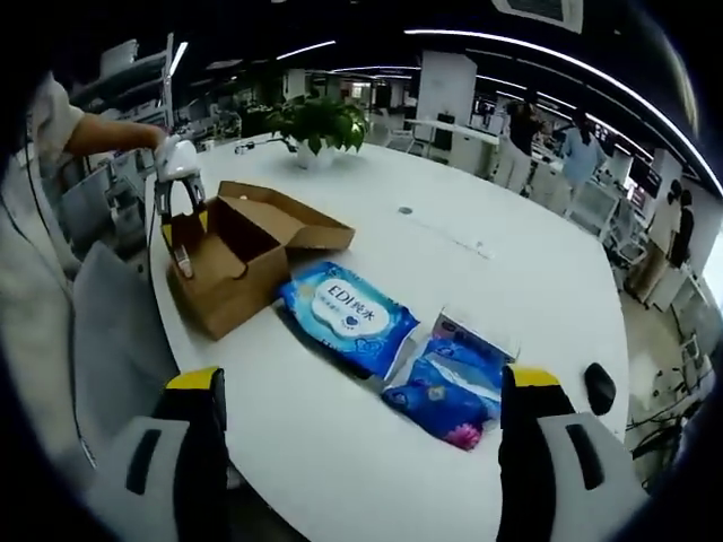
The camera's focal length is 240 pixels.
Input: Point to a blue wipes pack.
Output: <345, 311>
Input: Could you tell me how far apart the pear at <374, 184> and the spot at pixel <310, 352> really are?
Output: Not visible
Input: How far back from the lens is the spot at pixel <258, 451>?
Output: 18.7 cm
